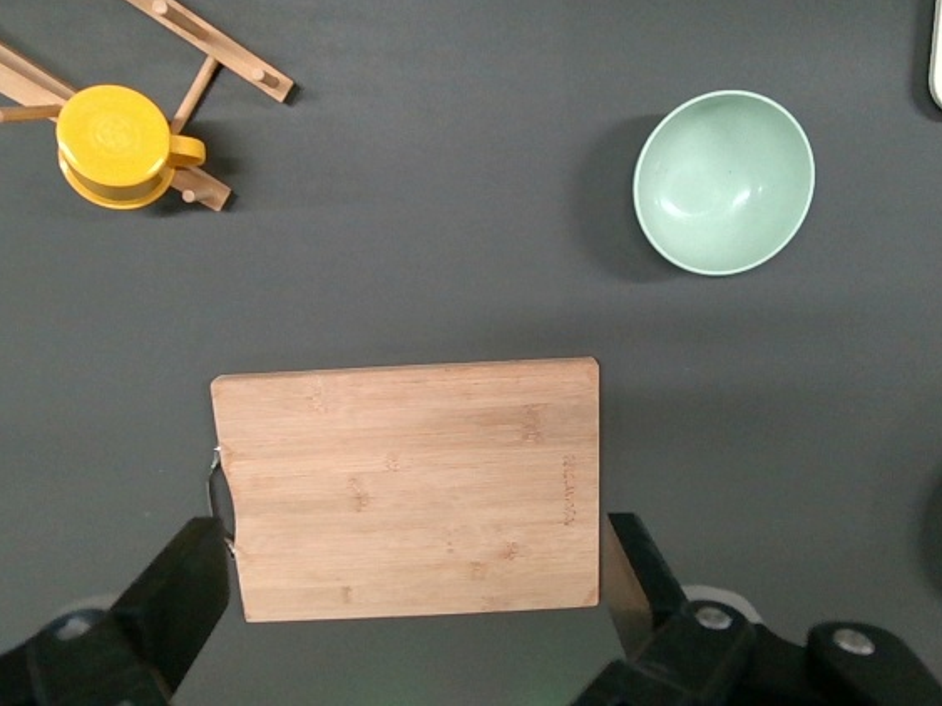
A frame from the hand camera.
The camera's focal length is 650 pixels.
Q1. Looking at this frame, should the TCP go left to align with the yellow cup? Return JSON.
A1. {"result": true}

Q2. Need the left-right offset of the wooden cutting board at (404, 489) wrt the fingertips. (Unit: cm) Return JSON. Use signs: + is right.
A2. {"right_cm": -3.9}

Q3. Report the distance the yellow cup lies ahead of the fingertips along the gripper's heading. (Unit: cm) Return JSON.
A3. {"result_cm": 27.1}

